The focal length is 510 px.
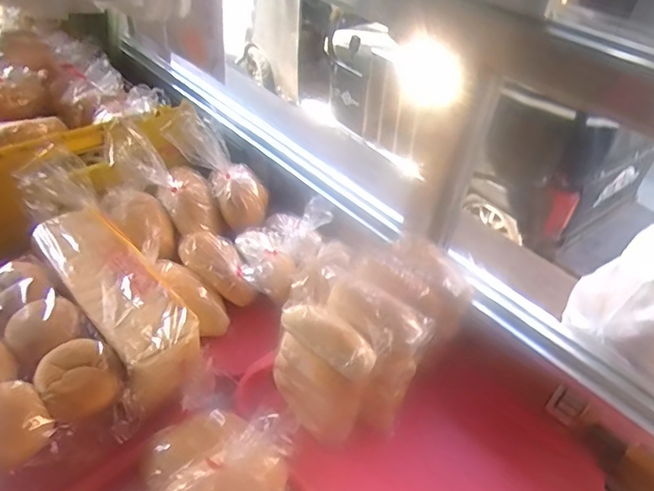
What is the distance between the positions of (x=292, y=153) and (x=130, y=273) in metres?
0.42

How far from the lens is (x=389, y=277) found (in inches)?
25.95

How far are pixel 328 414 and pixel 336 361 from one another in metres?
0.08

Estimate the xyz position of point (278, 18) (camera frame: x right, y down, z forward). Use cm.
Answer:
(-22.8, -105.9, 238.9)

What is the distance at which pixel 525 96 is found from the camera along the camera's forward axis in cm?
153.0

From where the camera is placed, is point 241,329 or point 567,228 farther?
point 567,228

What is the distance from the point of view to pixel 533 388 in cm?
65.6

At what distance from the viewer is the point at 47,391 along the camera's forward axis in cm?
54.4

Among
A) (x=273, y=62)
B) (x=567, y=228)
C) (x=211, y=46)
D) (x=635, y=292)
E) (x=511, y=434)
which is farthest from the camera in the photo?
(x=273, y=62)

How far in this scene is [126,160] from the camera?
2.482 ft

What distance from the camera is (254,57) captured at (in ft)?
8.83

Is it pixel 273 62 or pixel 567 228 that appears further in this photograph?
pixel 273 62

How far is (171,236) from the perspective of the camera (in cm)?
82.5

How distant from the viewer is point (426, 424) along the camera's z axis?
2.274 ft

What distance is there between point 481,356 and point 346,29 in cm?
188.9

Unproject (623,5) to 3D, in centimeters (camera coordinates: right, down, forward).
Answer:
(77.2, -62.5, 133.2)

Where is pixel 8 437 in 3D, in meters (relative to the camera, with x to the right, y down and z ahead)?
(-0.311, 0.188, 0.499)

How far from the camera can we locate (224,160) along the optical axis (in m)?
0.81

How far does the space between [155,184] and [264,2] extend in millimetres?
1904

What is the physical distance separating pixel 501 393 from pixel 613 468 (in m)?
0.14

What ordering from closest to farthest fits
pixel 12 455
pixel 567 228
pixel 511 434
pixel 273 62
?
pixel 12 455, pixel 511 434, pixel 567 228, pixel 273 62

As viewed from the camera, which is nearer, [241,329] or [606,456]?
[606,456]

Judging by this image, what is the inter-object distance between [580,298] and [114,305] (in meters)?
0.60
